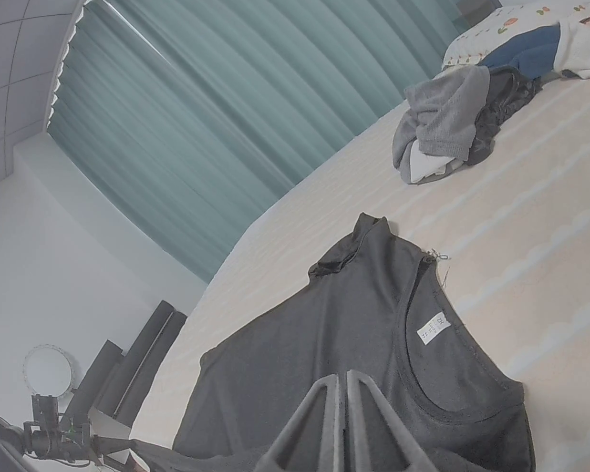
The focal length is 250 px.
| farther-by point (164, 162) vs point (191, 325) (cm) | 99 |
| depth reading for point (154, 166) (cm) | 205 |
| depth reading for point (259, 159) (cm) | 182 |
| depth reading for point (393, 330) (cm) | 24 |
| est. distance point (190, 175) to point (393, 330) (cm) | 215 |
